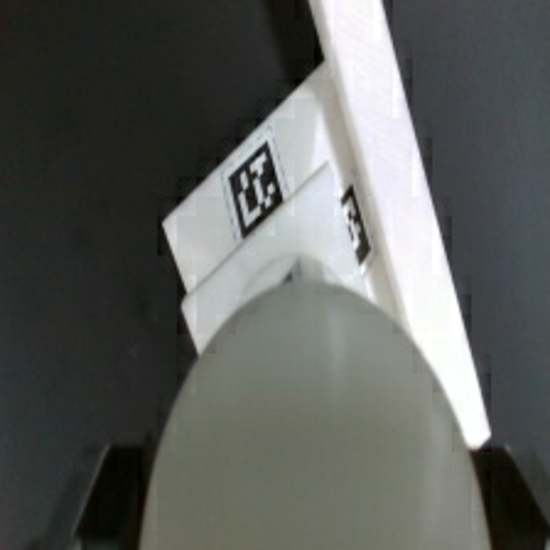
What depth does the camera see the bulb at pixel column 308, row 418 at (inches)? Estimated at 2.6 inches.
How far away does the spot at column 271, row 111 sit from the point where this was shot (inches)? Somewhere near 7.2 inches.
How far do you reckon the spot at column 271, row 111 is from the bulb at pixel column 308, row 418 (inches)? Somewhere around 5.1 inches.
How far into the scene is the spot at column 35, row 448, counting from the camera (inches)? The depth is 8.0 inches.
Let me know the depth of the spot at column 347, row 209. [inches] Close to 6.8 inches.
The spot at column 3, row 94 to the spot at column 35, row 448, how far (inches)? Looks like 4.0 inches.
